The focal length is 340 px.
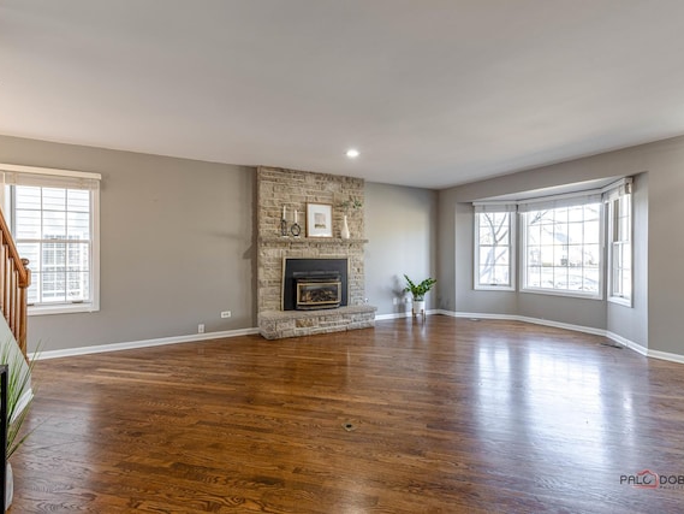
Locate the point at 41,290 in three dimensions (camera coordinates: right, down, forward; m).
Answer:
(-3.60, 0.40, 4.24)

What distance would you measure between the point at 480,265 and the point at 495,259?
1.01ft

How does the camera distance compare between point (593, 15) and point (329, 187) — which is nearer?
point (593, 15)

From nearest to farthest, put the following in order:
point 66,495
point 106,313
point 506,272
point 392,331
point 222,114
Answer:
point 66,495 < point 222,114 < point 106,313 < point 392,331 < point 506,272

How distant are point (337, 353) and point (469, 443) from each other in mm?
2298

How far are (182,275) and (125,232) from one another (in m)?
0.88

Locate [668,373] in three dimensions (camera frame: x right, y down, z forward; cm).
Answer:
(337, 120, 346)

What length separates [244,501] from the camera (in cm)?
173

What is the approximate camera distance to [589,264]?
536 cm

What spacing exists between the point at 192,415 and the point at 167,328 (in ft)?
8.38

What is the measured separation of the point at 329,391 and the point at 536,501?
1.79 m

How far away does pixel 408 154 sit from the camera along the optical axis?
15.3 ft

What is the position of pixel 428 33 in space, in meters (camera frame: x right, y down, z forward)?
(0.53, -1.36, 2.08)

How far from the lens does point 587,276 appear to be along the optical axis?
17.7 feet

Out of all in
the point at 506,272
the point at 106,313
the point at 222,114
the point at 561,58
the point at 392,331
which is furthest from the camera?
the point at 506,272

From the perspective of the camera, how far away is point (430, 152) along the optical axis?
4.55 meters

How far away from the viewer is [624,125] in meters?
3.51

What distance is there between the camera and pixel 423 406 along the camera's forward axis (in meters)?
2.80

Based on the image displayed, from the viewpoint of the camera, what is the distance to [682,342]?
12.5 feet

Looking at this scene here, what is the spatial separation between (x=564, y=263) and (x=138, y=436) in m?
6.22

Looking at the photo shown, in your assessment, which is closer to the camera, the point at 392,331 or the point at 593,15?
the point at 593,15

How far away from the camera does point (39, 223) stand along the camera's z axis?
4219 millimetres

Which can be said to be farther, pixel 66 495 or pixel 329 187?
pixel 329 187
